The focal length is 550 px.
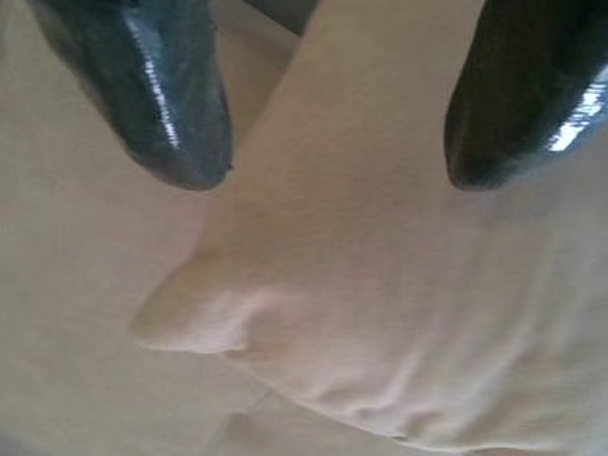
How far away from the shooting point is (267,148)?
0.215 m

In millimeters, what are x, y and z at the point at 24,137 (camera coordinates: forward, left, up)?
(349, 180, 58)

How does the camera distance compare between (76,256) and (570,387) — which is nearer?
(570,387)

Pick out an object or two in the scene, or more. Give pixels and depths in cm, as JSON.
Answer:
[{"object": "pillow", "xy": [452, 263], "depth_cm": 20.7}]

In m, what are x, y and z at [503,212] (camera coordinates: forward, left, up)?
(0.212, -0.075, 0.006)

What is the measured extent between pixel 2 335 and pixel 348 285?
46.8 cm

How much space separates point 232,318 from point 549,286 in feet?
0.402

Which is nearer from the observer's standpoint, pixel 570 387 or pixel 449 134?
pixel 449 134

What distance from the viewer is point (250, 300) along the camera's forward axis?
0.656 ft

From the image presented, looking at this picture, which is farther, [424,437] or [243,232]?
[424,437]

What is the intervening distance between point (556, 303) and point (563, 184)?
0.153 ft

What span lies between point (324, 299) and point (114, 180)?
203mm

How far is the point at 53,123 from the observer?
1.096ft

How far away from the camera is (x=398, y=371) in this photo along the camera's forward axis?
22.0 cm

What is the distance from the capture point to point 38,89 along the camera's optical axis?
324 mm

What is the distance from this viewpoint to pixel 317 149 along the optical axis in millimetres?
208

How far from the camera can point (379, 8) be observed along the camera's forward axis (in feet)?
0.777

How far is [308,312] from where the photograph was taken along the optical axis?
0.665 ft
